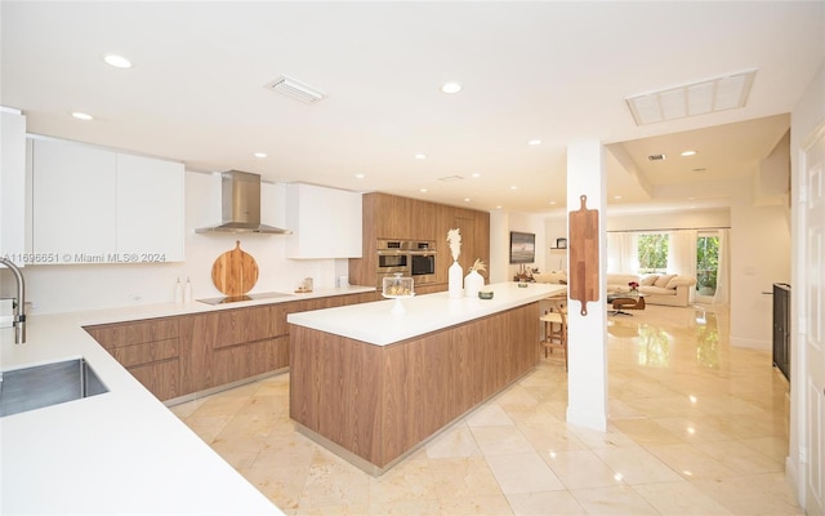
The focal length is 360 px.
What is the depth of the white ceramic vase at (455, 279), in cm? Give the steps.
Opposite edges: (455, 261), (455, 298)
Actual span ~ 38.1 cm
Span in pixels = 298 - 261 = 37 px
Distance = focal length * actual span / span in pixels = 360 * 38.1 / 37 = 370.7 cm
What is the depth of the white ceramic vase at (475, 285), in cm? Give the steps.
Opposite edges: (473, 270), (473, 297)
Actual span ~ 28.9 cm
Span in pixels = 297 - 270 = 27 px
Distance = focal length * actual span / span in pixels = 360 * 28.9 / 27 = 385.3 cm
